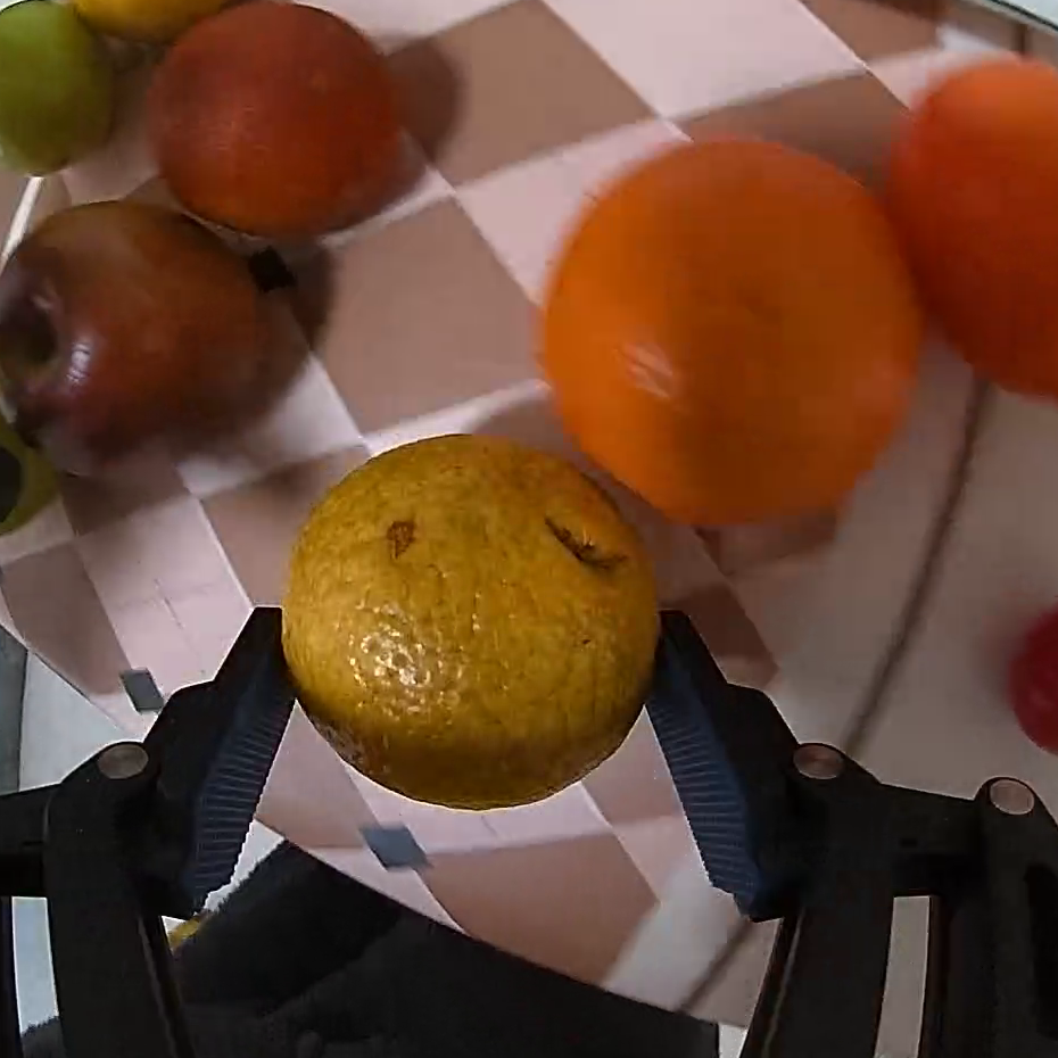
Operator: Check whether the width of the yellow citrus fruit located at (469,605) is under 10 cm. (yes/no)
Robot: yes
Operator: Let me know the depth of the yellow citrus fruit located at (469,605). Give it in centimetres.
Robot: 8.6 cm
